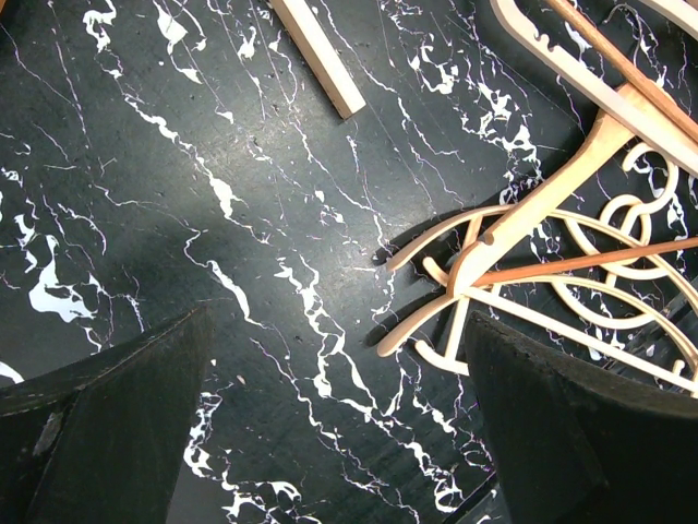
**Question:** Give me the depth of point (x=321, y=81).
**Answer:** 11.7 inches

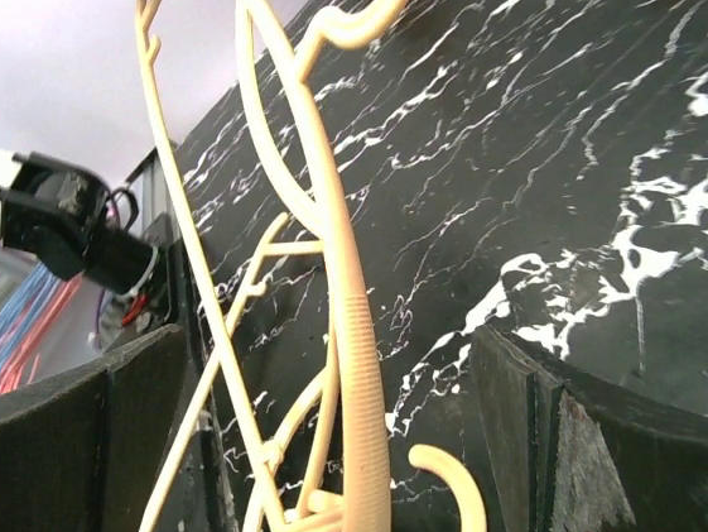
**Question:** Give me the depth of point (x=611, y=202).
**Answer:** 8.9 inches

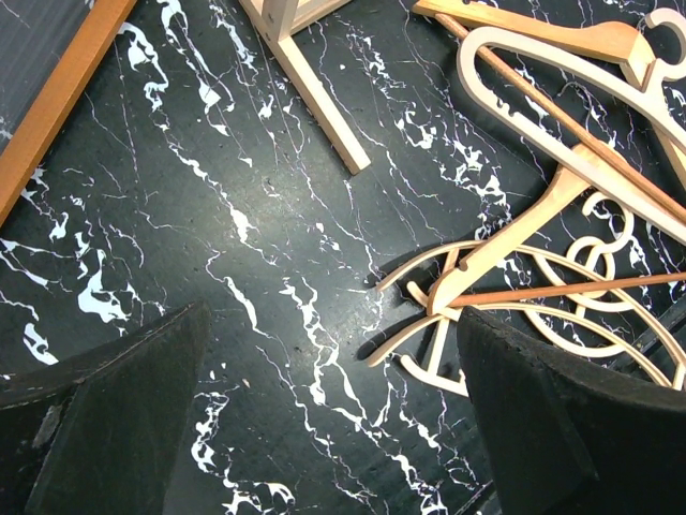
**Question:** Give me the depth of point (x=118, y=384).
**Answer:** 3.5 inches

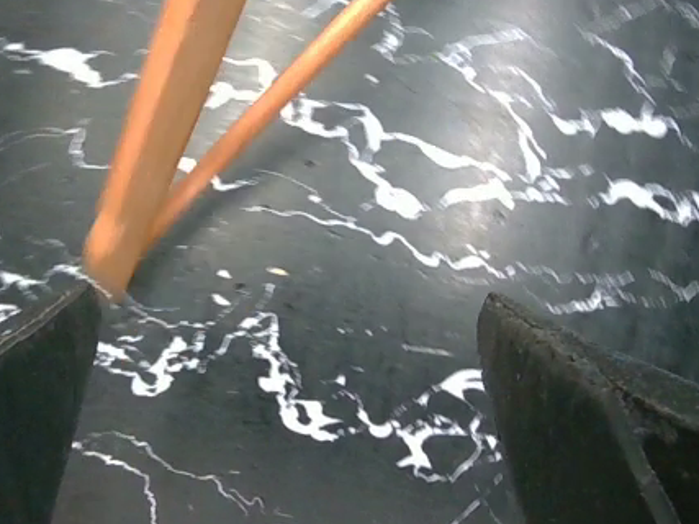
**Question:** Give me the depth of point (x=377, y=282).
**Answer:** 11.7 inches

